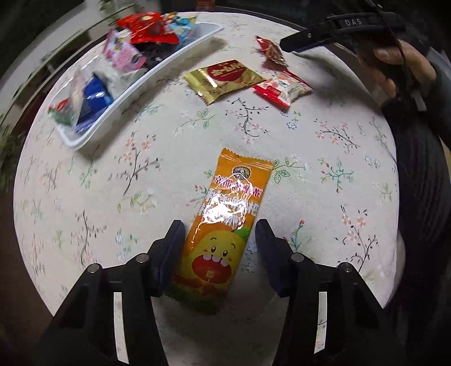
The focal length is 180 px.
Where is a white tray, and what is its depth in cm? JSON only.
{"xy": [140, 86], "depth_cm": 15.7}
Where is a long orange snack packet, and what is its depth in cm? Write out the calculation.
Pixel: (223, 222)
Edge pixels: (194, 220), (247, 238)
Size in the image = sqrt((247 - 194)^2 + (238 - 220)^2) = 56 px
Actual size ≈ 4.1 cm
Distance = focal length * actual size / size in the image = 180 * 4.1 / 56 = 13.2 cm
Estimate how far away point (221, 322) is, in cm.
10.0
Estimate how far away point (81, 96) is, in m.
0.138
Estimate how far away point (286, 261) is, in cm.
7.4
